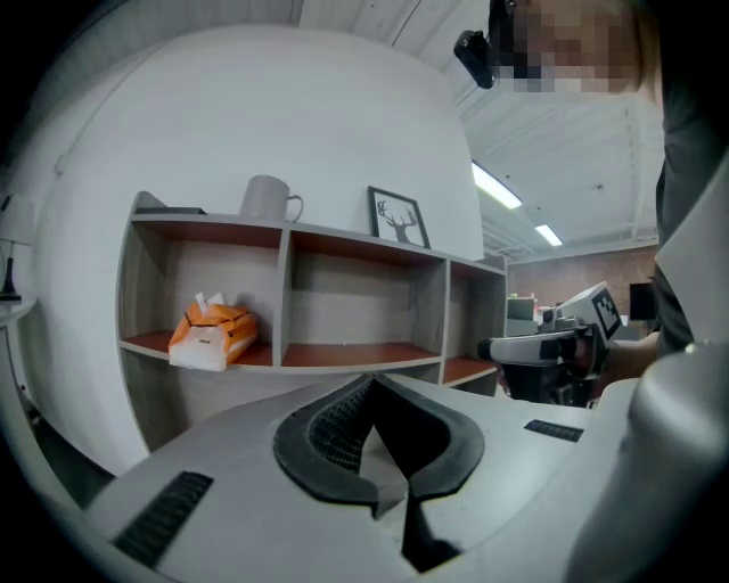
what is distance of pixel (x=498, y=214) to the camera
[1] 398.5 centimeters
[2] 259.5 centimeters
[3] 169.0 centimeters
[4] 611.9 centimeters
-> 2
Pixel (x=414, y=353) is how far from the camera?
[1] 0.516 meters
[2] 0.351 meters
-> 2
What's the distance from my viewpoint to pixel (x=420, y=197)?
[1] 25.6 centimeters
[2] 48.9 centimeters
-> 2
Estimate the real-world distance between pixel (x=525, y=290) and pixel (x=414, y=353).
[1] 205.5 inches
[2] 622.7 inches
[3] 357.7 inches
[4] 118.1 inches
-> 1
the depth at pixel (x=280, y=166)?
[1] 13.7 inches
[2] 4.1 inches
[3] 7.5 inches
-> 1
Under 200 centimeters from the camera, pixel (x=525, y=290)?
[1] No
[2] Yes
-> 1
